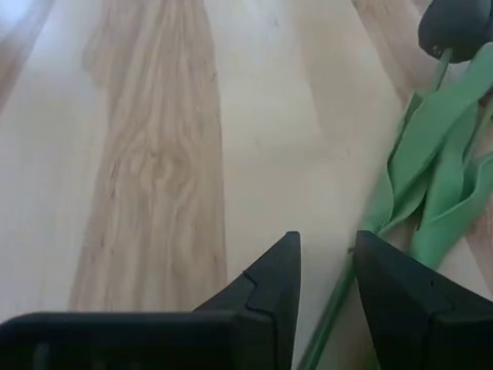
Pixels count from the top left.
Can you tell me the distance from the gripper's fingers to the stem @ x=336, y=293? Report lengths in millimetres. 16 mm.
